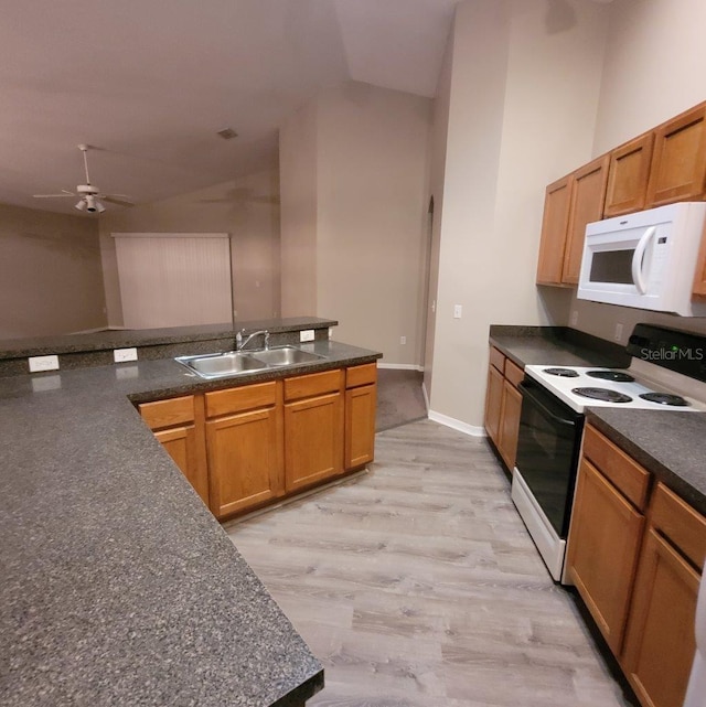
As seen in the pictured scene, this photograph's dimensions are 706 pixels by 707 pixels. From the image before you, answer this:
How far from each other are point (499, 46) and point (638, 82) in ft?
3.34

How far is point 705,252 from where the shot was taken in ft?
5.00

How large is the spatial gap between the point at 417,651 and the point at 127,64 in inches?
180

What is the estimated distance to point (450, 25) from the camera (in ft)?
11.1

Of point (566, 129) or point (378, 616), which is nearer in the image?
point (378, 616)

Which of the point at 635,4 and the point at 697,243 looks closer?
the point at 697,243

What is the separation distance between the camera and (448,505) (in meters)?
2.53

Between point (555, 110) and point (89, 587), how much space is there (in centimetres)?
381

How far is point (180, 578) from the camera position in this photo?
750 mm

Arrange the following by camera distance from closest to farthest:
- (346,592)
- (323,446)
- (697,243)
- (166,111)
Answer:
(697,243)
(346,592)
(323,446)
(166,111)

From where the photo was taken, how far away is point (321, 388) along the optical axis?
2.51 metres

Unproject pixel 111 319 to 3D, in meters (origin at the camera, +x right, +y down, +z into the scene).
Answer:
(-5.94, -0.84, 9.84)

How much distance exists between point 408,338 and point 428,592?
4019mm

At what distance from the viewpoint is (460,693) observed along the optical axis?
1428 mm

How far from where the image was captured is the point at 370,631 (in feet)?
5.45

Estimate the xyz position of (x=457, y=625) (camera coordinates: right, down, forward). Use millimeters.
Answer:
(441, 1152, 1688)

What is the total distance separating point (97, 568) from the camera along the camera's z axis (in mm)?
772

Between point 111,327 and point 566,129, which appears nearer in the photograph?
point 566,129

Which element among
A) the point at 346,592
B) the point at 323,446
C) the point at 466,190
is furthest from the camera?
the point at 466,190

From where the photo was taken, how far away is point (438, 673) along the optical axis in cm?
149

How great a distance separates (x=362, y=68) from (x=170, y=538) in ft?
16.3

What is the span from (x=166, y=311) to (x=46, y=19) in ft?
22.6

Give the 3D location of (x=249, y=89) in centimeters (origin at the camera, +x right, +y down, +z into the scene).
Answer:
(-111, -283, 429)
